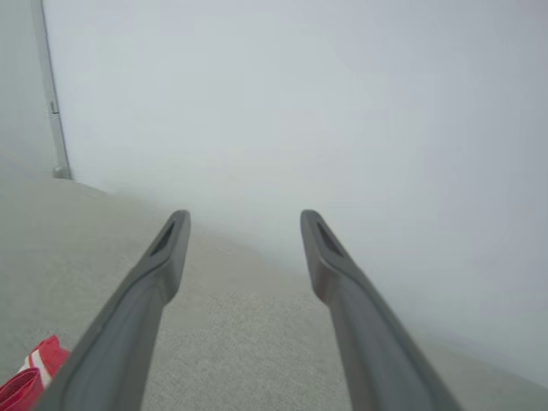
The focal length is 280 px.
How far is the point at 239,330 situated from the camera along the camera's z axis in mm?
335

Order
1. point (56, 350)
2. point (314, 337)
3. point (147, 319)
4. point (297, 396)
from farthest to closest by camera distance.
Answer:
1. point (314, 337)
2. point (297, 396)
3. point (56, 350)
4. point (147, 319)

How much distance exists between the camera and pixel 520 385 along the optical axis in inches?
14.49

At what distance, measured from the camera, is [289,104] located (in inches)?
21.11

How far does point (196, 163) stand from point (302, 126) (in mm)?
287

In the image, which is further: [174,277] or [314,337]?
[314,337]

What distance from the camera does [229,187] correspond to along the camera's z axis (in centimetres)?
65.9

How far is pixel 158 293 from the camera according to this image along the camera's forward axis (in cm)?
7.5

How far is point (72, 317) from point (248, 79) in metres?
0.496

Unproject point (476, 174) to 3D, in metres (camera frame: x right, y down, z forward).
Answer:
(0.307, -0.047, 0.453)

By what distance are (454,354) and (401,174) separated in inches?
10.85

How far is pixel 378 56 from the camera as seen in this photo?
455 mm

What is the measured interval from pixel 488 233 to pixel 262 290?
0.369 meters

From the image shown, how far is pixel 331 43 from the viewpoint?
47.5cm

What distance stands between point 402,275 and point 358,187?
18.9cm

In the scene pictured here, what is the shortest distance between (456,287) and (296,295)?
1.004 ft

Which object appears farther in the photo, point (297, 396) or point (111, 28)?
point (111, 28)

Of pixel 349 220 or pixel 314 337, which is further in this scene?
pixel 349 220

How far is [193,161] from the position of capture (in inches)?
26.92

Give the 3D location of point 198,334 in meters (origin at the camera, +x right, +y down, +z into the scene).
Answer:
(-0.087, 0.149, 0.315)

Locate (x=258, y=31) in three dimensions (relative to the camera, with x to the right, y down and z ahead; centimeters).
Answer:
(-2.9, -32.7, 51.5)

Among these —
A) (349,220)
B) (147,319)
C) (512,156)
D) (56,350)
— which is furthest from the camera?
(349,220)

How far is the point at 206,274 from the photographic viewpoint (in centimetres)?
41.6
